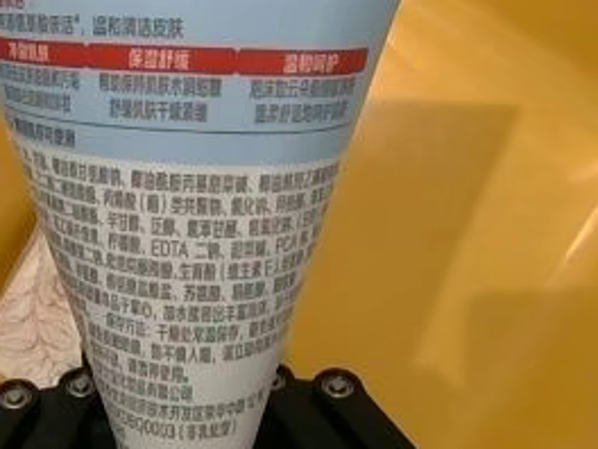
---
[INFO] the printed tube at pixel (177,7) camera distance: 9.9 centimeters
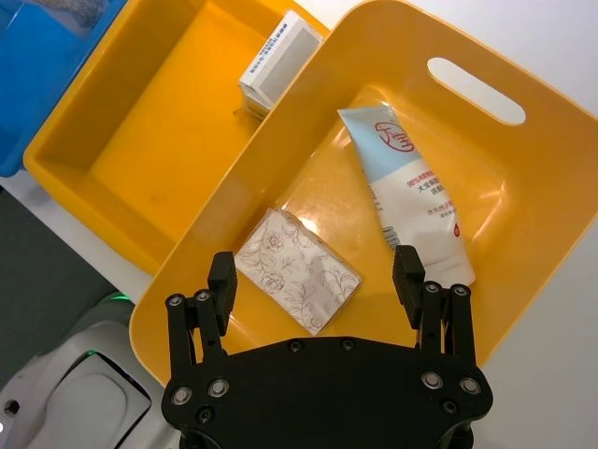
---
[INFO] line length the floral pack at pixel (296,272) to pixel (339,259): 3.8 centimeters
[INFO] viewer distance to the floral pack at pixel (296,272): 31.6 centimeters
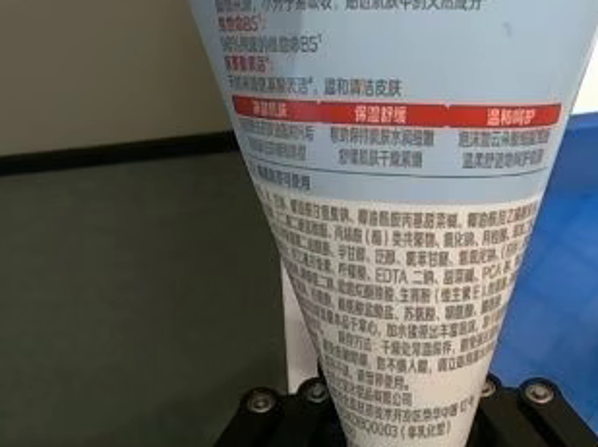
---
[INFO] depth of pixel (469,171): 10.7 centimeters
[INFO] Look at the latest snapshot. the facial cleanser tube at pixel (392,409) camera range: 13.0 centimeters
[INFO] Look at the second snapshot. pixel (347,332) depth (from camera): 32.9 centimeters
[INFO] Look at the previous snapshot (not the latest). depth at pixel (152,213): 37.2 centimeters
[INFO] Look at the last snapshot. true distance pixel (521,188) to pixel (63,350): 127.1 centimeters
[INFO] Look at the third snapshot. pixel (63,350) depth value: 129.1 centimeters
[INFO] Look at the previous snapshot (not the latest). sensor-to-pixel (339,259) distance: 31.4 centimeters
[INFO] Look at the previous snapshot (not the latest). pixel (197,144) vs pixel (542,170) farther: pixel (197,144)
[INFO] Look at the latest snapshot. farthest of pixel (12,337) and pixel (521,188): pixel (12,337)
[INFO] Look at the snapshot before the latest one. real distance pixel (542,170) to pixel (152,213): 34.4 centimeters
